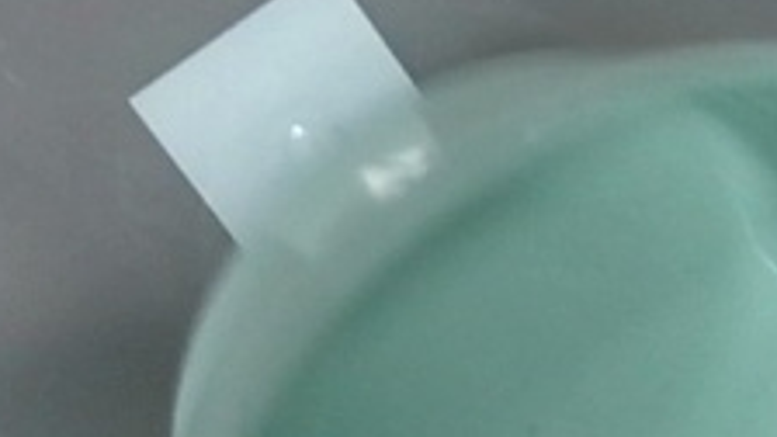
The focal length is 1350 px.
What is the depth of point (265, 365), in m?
0.188
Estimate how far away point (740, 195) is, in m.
0.195
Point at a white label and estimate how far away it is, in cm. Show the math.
Position in the image: (279, 102)
Endpoints: (180, 172), (373, 24)
Size in the image = sqrt((373 - 180)**2 + (172 - 24)**2) = 243 px
Actual size ~ 3.6 cm
Distance = focal length * actual size / size in the image = 1350 * 3.6 / 243 = 20.0 cm
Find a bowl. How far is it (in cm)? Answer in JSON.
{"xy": [709, 414], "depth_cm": 20.4}
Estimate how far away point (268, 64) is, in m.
0.196
